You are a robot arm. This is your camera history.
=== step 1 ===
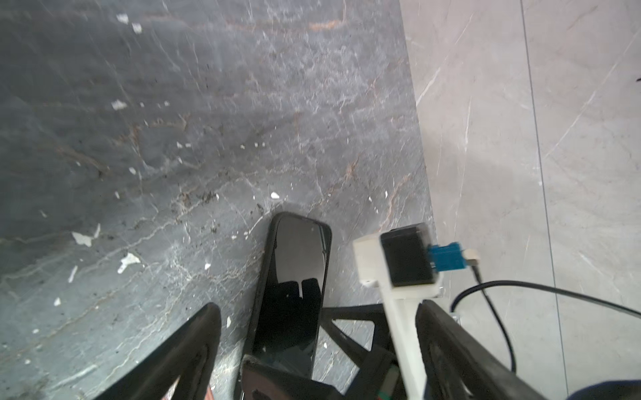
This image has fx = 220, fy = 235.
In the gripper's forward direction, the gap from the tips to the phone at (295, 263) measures 107 millimeters.
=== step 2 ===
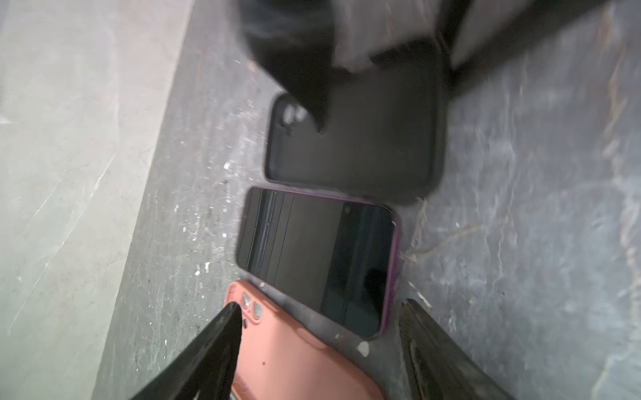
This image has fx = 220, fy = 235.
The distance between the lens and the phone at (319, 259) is 158 millimeters.
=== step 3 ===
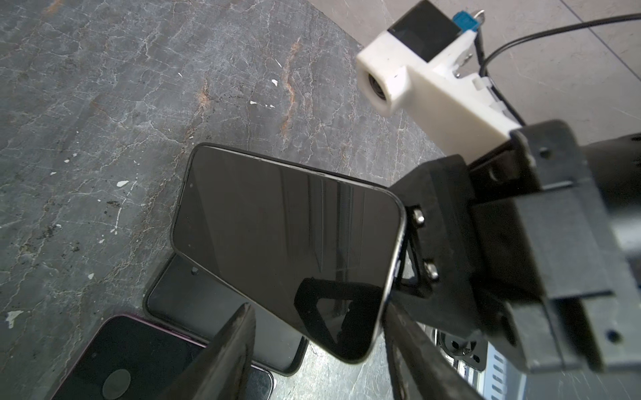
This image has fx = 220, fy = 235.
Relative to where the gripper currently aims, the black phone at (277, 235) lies 21 millimeters left and 15 millimeters up.
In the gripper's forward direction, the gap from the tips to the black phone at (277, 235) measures 35 millimeters.
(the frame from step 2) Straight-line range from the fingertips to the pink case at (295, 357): 86 millimeters.
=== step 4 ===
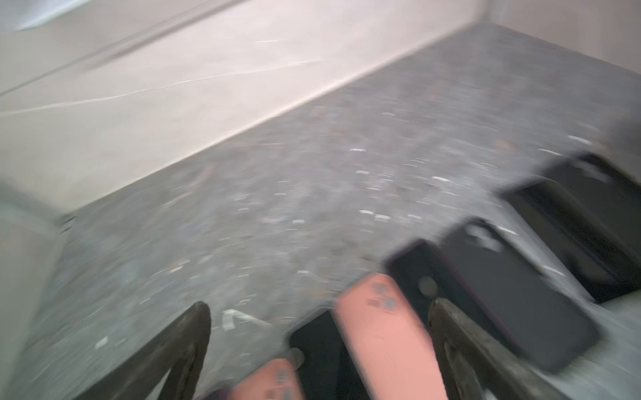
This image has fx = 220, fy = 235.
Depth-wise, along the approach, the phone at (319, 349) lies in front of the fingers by 93 millimeters.
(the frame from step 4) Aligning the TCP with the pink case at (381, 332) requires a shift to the right.
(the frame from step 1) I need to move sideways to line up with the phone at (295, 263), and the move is 23 millimeters left.
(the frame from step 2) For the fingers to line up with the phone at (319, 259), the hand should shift 1 millimeter right.
